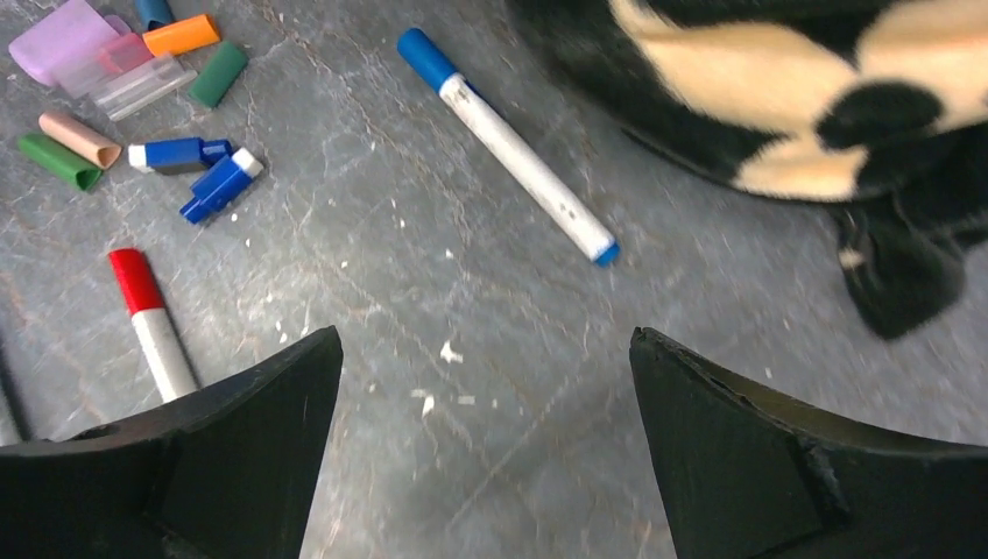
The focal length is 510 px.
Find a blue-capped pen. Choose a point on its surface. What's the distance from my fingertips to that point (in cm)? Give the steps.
Where the fingertips would meet: pixel (486, 338), depth ~ 15.0 cm
Blue-capped pen: pixel (513, 151), depth ~ 23.4 cm
Forward = object depth - fingertip depth = 23.4 - 15.0 = 8.4 cm
Right of the fingertips ~ 1.2 cm
Down from the fingertips ~ -7.7 cm
Straight-line distance = sqrt(forward**2 + right**2 + down**2) = sqrt(8.4**2 + 1.2**2 + (-7.7)**2) = 11.5 cm
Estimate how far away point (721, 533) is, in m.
0.09
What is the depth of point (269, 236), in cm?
23.2
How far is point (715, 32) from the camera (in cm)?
16.4
